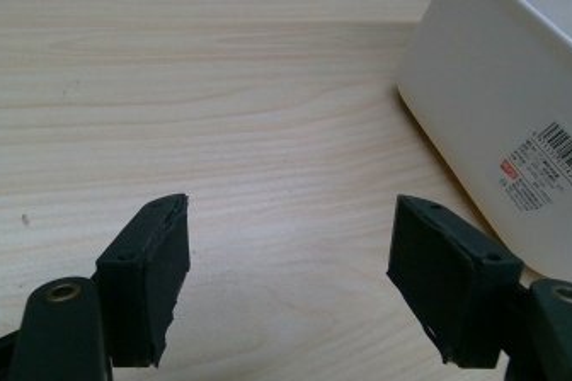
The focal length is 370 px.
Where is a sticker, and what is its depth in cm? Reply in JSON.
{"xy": [547, 165], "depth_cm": 15.2}
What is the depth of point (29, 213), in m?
0.153
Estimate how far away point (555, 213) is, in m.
0.154
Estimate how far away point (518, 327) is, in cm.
6.6
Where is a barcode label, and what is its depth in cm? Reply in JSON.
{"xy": [559, 147], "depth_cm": 14.7}
